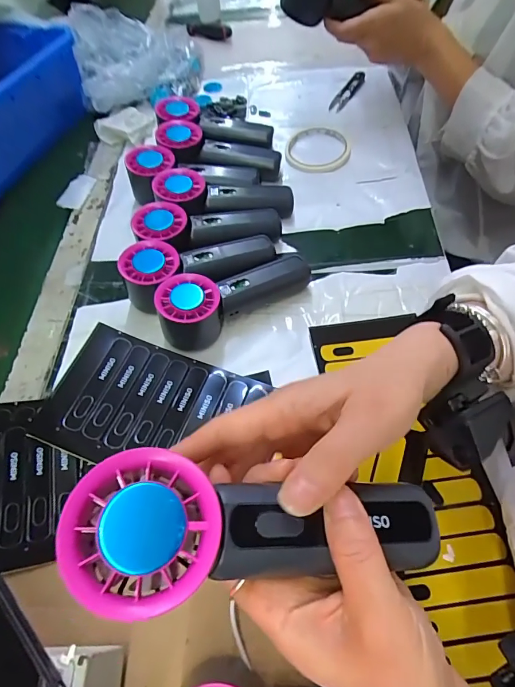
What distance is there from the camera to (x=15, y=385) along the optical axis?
402 millimetres

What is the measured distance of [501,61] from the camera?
44.7 centimetres

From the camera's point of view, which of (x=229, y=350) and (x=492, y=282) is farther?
(x=229, y=350)

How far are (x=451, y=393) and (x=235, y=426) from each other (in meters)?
0.14

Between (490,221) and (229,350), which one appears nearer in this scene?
(229,350)

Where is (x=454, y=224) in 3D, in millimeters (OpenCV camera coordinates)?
(300, -181, 615)

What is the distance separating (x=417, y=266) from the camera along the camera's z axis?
0.43 meters

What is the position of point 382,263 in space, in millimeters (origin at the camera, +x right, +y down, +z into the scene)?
(134, -86, 434)

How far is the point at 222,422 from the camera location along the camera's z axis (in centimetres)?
20.2

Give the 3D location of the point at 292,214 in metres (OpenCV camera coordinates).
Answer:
(0.042, -0.155, 0.486)

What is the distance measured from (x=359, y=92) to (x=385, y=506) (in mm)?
632

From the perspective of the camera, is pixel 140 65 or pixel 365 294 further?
pixel 140 65

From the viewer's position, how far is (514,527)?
0.24 metres

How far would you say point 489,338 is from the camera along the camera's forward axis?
0.820 feet

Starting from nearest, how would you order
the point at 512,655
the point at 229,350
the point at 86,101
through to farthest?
the point at 512,655
the point at 229,350
the point at 86,101

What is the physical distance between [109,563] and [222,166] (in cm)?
45.7

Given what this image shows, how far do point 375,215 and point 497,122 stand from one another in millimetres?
164

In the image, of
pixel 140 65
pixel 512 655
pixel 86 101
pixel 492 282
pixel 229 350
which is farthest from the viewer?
pixel 86 101

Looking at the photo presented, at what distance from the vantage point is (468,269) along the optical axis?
28.3cm

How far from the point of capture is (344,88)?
62.2cm

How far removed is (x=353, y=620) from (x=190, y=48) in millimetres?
762

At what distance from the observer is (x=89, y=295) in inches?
17.52

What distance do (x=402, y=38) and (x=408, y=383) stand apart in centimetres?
48.5
